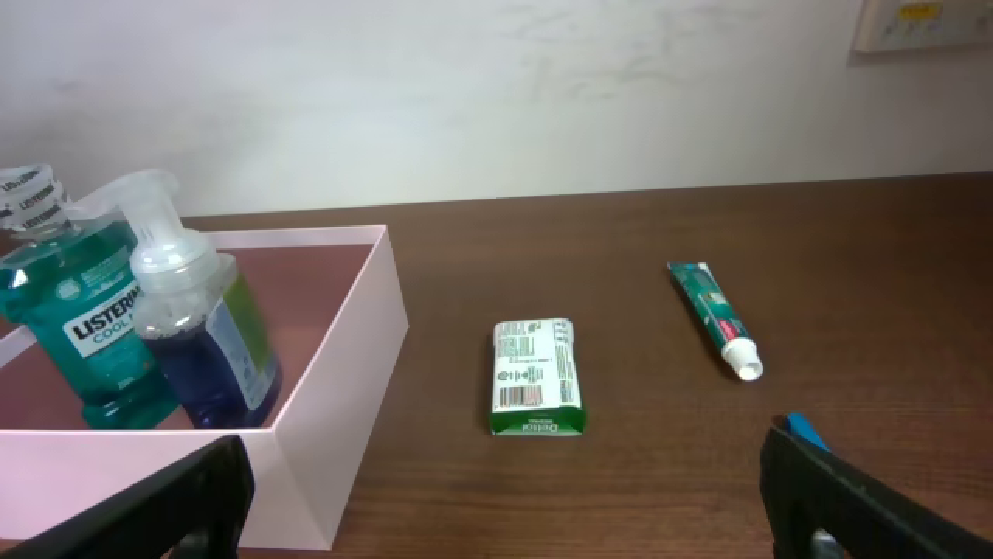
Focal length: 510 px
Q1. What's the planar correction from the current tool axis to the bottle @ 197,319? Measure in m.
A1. 0.182 m to the left; 0.079 m down

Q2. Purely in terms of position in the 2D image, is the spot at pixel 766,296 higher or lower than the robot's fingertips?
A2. higher

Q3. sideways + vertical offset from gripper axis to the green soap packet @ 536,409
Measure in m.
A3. 0.024 m to the right; 0.119 m down

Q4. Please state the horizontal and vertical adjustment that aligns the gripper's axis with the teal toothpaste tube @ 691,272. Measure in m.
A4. 0.164 m to the right; 0.099 m down

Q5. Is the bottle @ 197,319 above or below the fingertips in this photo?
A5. above

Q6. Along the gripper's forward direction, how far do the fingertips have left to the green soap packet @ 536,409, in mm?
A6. 162 mm

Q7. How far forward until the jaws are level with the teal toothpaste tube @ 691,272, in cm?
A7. 31.4 cm

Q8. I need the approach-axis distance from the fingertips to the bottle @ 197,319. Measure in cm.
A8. 19.6 cm

